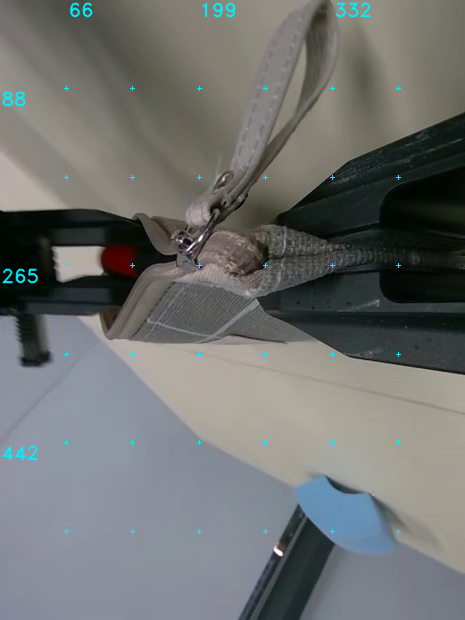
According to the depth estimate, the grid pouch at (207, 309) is 140 millimetres from the camera.
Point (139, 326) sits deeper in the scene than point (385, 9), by 38 millimetres.
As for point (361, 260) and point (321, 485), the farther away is point (321, 485).
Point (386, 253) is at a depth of 62 millimetres.
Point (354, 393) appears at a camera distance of 311 millimetres.
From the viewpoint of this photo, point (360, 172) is 63 millimetres away.
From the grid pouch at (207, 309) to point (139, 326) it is 29 millimetres.
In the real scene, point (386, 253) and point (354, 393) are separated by 271 millimetres, point to point.
